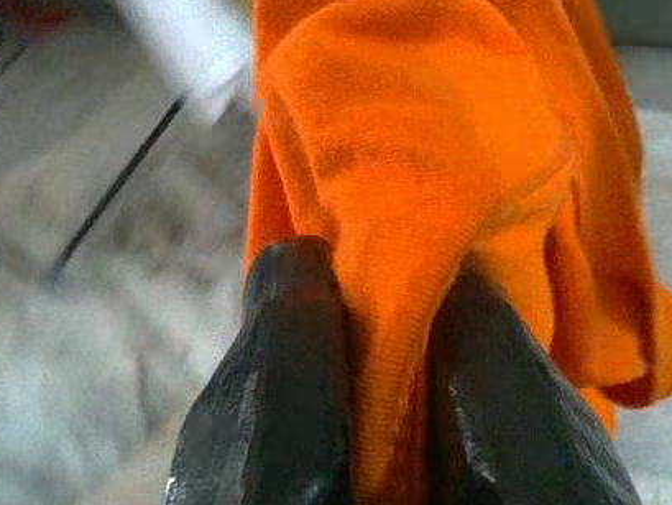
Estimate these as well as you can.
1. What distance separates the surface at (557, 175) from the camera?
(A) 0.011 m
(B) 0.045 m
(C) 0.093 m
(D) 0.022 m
C
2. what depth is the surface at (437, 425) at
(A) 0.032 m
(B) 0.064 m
B
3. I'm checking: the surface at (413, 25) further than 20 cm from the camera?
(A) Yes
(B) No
B
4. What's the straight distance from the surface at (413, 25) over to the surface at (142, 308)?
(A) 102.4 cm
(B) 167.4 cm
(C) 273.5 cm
A
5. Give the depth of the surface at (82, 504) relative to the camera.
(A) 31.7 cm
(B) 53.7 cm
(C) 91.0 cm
C
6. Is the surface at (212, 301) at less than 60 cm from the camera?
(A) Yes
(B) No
B
